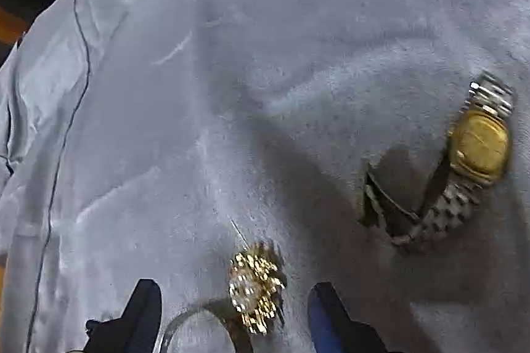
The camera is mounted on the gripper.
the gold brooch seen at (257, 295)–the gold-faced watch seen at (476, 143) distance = 11 centimeters
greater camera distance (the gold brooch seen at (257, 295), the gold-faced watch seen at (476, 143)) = The gold brooch
